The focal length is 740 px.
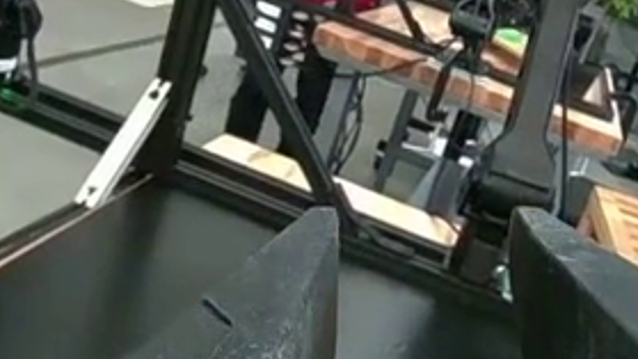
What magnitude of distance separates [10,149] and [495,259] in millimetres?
2346

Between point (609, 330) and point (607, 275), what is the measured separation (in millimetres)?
10

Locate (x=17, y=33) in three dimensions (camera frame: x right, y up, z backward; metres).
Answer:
(-0.350, 0.172, -0.883)

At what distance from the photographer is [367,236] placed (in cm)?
86.2

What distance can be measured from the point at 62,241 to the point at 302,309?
2.221 feet

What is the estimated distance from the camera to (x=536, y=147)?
722 millimetres

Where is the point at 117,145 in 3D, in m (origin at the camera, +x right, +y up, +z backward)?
(-0.211, 0.038, -0.805)

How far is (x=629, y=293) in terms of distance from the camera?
0.250 feet

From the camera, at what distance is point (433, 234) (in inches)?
36.21

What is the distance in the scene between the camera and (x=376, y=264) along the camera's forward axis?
2.734 feet

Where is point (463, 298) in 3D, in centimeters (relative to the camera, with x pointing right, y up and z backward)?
(15.8, -12.9, -81.6)

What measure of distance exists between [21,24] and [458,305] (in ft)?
1.957

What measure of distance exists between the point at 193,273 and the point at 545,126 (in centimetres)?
37.0

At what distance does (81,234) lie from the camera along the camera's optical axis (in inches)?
28.63

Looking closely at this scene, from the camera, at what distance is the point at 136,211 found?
80.0cm

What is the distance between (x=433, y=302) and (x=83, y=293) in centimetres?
36.2

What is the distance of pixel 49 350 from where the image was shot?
1.865 ft

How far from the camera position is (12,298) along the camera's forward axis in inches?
24.08
